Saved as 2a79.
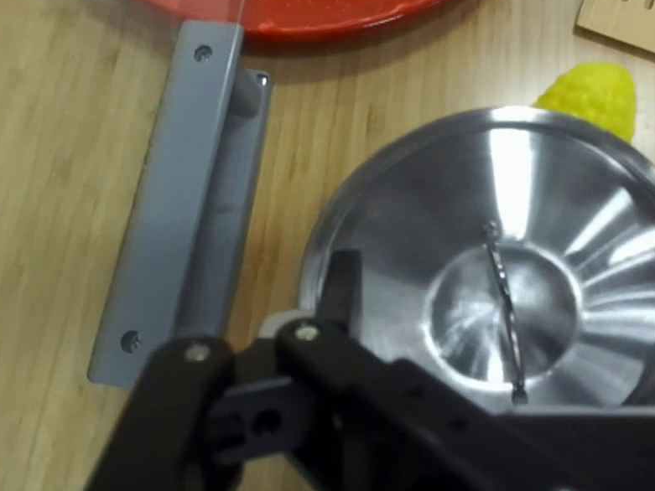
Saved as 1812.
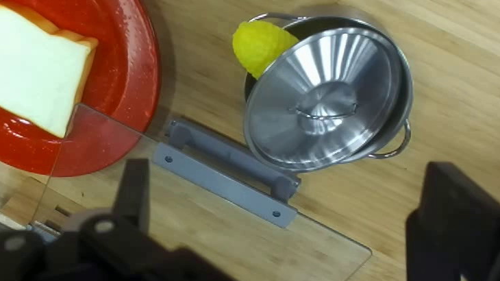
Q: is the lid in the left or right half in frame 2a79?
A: Right.
